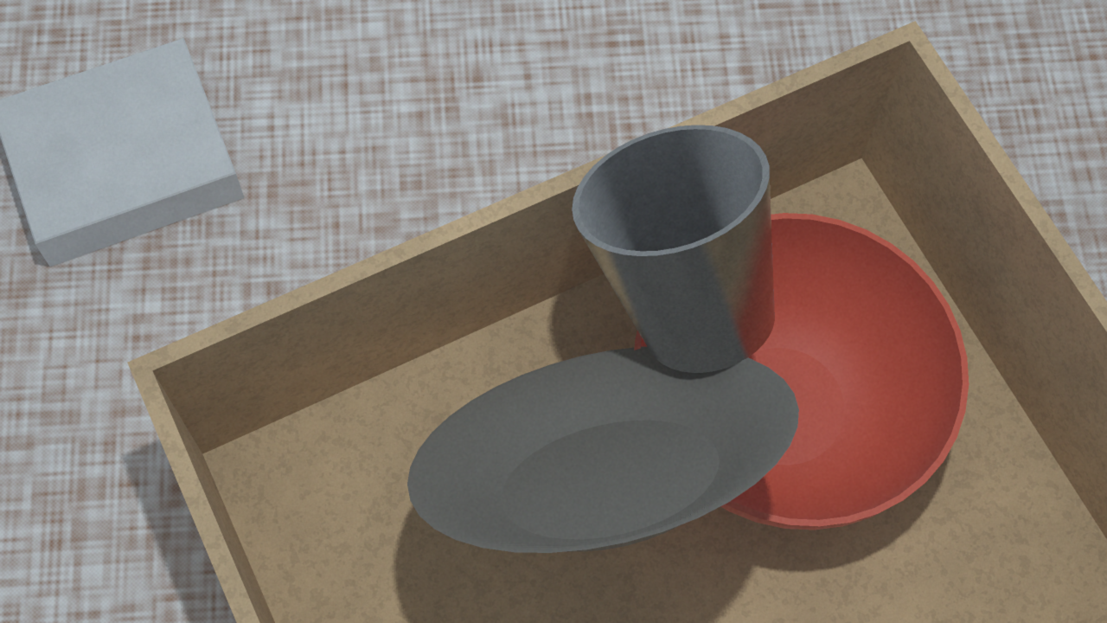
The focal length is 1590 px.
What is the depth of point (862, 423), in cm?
80.1
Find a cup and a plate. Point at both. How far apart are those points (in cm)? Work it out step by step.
Cup: at (677, 206), depth: about 73.9 cm
Plate: at (600, 452), depth: about 71.0 cm
Gap in the image plane: about 11.8 cm
Depth gap = 73.9 - 71.0 = 2.9 cm
Distance = sqrt(gap in the image plane^2 + depth gap^2) = sqrt(11.8^2 + 2.9^2) = 12.2 cm
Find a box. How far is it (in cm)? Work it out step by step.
Pixel: (116, 152)
Opposite edges: (16, 186), (213, 116)
Size in the image = sqrt((213 - 16)^2 + (186 - 116)^2) = 209 px
Real size: about 10.6 cm
Depth = focal length * real size / size in the image = 1590 * 10.6 / 209 = 80.6 cm
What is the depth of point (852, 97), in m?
0.787
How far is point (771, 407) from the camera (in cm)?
68.3
